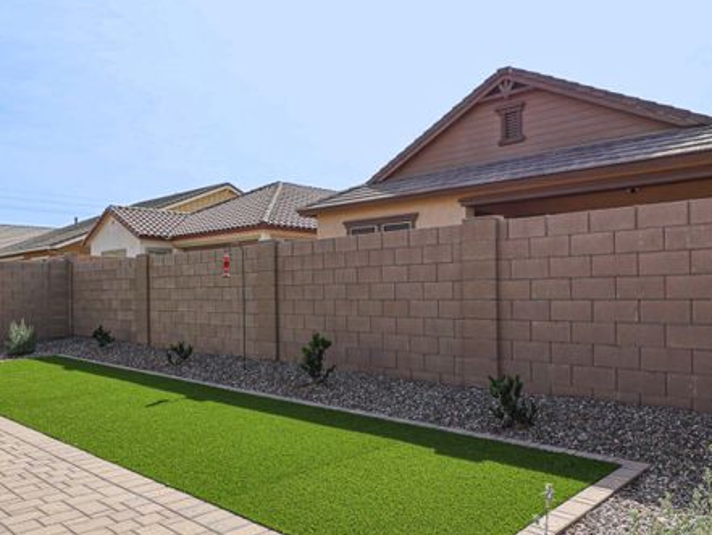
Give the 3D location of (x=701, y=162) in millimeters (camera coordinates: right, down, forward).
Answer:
(5257, -1575, 9424)

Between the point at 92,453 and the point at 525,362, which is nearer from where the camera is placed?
the point at 92,453

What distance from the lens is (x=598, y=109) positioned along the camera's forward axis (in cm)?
1228

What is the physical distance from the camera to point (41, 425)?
6884mm

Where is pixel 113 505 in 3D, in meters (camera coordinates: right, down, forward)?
(-1.82, 1.78, 4.36)

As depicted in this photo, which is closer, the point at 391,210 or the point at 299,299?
the point at 299,299

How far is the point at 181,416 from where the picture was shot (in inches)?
285

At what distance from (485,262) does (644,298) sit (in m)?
1.83

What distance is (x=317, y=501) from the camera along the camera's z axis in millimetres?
4354

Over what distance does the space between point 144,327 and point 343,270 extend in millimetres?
6200

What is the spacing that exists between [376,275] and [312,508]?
472 cm

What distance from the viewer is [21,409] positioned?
7.74m

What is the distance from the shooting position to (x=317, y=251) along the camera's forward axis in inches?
374

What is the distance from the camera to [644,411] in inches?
236

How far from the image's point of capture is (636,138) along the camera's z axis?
1135cm

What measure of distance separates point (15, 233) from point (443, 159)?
38915 mm

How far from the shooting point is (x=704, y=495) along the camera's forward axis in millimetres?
4357

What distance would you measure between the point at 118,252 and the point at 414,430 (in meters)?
17.9

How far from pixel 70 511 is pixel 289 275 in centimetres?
601

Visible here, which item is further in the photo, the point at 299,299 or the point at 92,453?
the point at 299,299

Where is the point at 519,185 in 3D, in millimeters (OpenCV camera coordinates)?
(3003, -1497, 11332)

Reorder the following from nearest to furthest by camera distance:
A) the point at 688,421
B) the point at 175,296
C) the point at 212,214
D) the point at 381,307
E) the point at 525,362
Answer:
the point at 688,421 < the point at 525,362 < the point at 381,307 < the point at 175,296 < the point at 212,214

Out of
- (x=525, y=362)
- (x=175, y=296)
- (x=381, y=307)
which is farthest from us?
(x=175, y=296)
